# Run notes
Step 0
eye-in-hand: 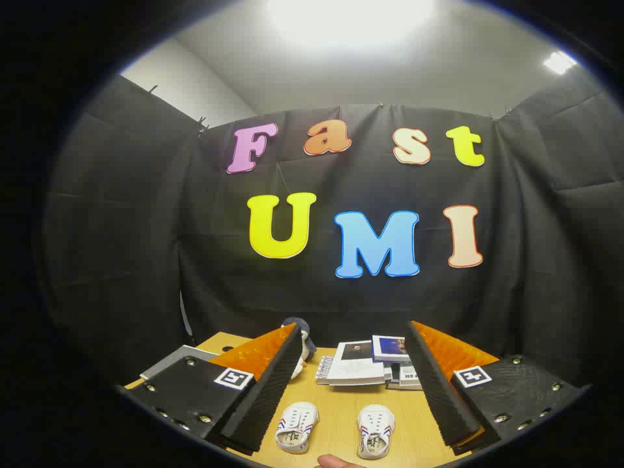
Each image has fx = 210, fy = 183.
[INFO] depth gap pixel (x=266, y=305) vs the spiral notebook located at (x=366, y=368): 416 mm
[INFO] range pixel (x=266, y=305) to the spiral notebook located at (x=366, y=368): 548 mm
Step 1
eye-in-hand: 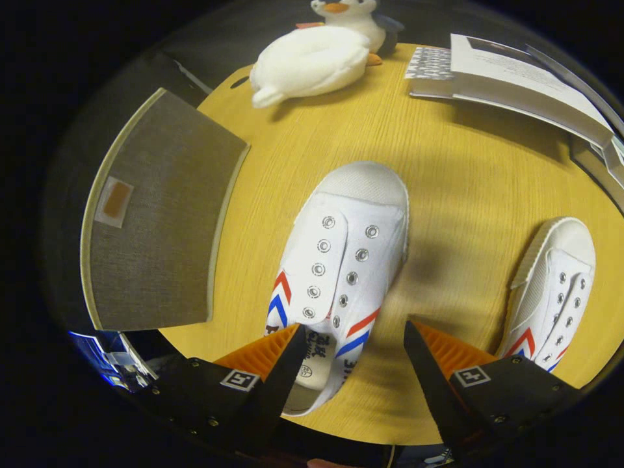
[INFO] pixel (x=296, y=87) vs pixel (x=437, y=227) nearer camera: pixel (x=437, y=227)
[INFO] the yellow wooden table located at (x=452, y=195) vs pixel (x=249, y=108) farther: pixel (x=249, y=108)
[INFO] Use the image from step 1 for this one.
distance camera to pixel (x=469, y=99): 109 mm
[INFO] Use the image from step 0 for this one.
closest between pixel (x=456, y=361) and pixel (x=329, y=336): pixel (x=456, y=361)
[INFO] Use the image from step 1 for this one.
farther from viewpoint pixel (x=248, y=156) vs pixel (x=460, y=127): pixel (x=248, y=156)
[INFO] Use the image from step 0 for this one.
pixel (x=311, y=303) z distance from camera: 828 mm
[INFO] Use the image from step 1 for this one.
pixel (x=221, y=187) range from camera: 251 mm
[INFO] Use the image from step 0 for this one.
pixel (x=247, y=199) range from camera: 942 mm
